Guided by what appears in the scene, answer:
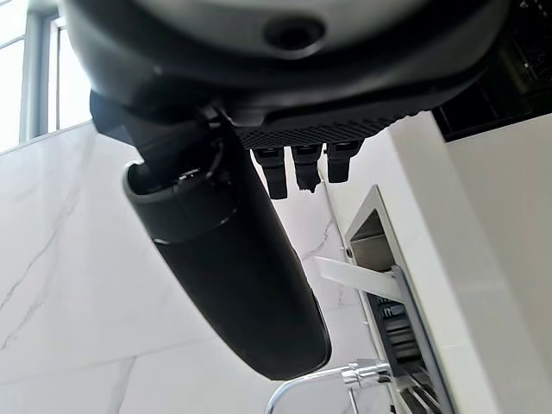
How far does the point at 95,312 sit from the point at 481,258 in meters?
0.933

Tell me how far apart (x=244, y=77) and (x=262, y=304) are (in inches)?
2.26

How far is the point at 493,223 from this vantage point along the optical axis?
0.629ft

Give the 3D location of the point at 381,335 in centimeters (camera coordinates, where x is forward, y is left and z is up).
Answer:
(49.9, -20.5, -22.9)

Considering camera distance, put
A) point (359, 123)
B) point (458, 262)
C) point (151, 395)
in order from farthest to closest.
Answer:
point (151, 395), point (458, 262), point (359, 123)

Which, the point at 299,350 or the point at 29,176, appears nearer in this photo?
the point at 299,350

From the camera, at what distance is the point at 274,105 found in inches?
2.10

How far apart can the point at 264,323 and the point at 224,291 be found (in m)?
0.017

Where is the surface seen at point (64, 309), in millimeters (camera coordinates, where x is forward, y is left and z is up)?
(785, 640, -284)

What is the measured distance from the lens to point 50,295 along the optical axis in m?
0.805

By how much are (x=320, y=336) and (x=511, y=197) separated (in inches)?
8.56

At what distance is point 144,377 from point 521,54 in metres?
0.962

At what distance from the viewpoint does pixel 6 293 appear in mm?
828

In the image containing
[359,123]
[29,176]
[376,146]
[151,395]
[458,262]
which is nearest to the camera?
[359,123]

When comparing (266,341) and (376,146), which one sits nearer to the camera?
(266,341)

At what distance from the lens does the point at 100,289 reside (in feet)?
2.582

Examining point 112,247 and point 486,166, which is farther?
point 112,247

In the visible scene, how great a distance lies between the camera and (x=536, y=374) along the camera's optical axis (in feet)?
0.510

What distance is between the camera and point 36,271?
836mm

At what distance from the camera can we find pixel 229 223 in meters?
0.064

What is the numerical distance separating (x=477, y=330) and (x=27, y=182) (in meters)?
1.308

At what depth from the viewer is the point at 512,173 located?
21.6 cm

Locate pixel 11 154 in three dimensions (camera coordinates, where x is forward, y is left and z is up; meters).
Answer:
(0.990, 1.018, 0.236)
